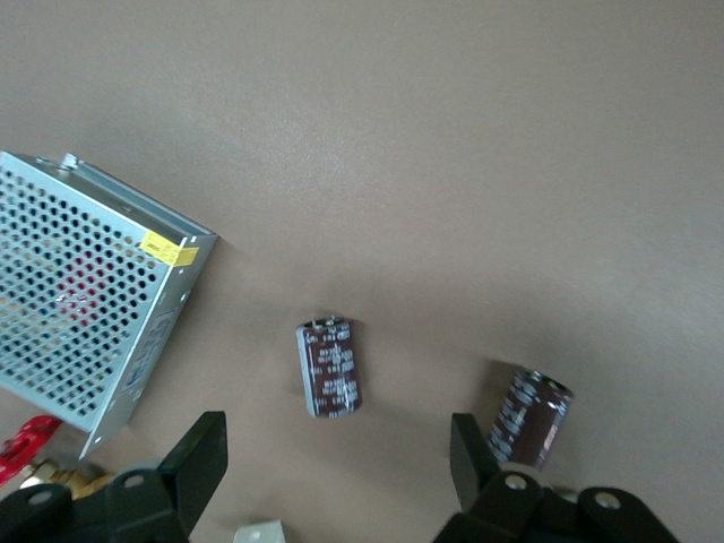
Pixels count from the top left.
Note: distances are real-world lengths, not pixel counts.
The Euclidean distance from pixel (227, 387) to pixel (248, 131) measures 6 in.
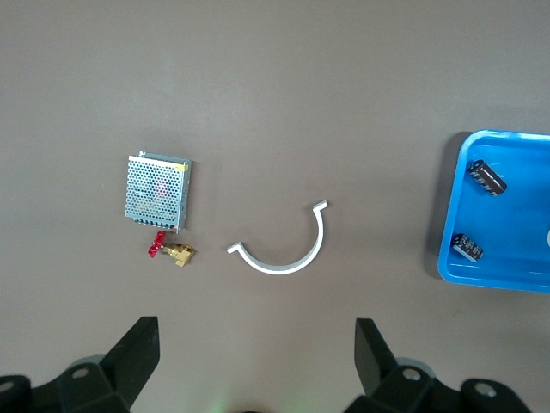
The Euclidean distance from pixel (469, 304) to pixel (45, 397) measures 27 in.
